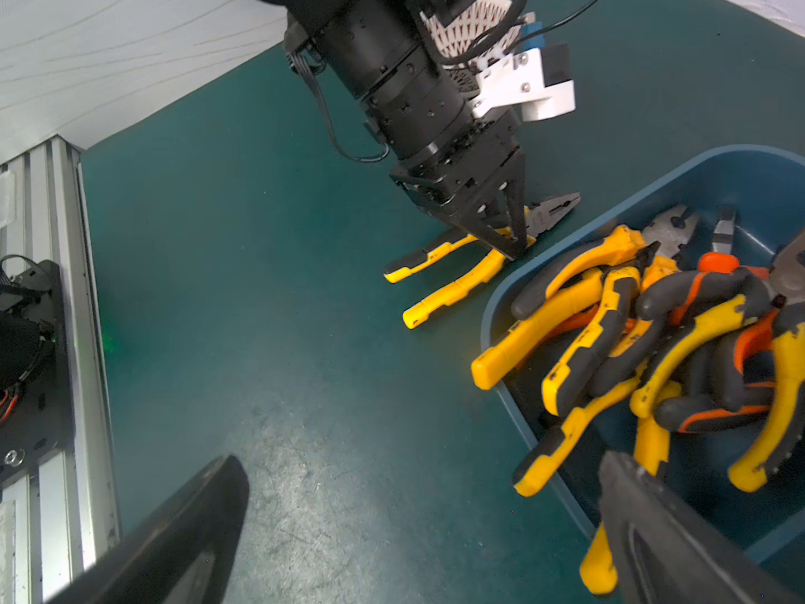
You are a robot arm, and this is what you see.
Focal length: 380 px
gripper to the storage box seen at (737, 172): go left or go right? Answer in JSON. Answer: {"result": "right"}
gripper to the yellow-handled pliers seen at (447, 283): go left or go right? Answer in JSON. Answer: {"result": "right"}
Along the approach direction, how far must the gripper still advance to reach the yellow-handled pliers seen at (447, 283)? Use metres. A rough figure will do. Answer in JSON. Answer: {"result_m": 0.22}
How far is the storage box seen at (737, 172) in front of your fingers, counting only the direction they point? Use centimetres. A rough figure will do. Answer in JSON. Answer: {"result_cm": 20}
